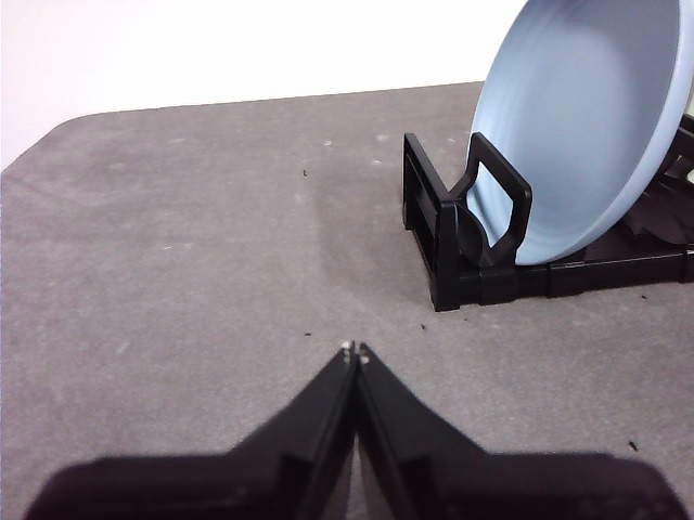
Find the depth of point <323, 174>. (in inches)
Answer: 20.0 in
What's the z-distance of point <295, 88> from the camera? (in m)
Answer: 0.742 m
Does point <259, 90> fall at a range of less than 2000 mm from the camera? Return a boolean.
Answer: true
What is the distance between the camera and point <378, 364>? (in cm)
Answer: 11.4 cm
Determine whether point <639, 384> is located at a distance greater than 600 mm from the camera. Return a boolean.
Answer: false
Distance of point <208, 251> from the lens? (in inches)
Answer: 15.6 in
